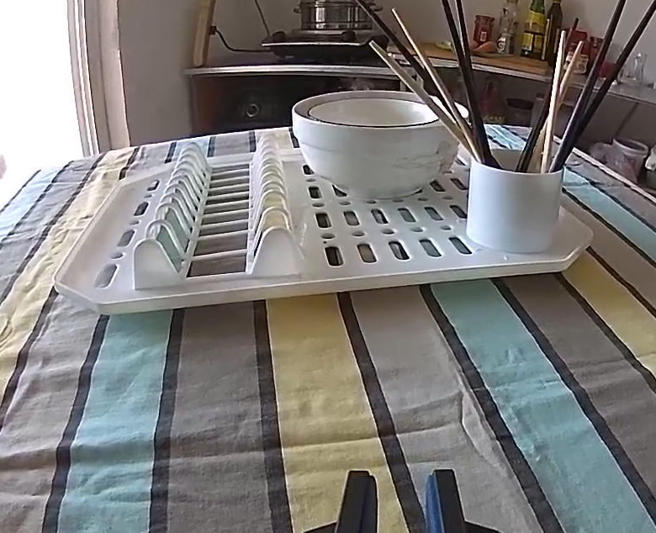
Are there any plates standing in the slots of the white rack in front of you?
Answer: No, the slots are empty.
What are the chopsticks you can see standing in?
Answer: A white cup-shaped holder.
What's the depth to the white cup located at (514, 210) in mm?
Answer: About 335 millimeters
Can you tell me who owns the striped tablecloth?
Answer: No, I can't tell that from the photo.
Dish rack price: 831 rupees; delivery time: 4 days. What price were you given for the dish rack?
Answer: 831 rupees.
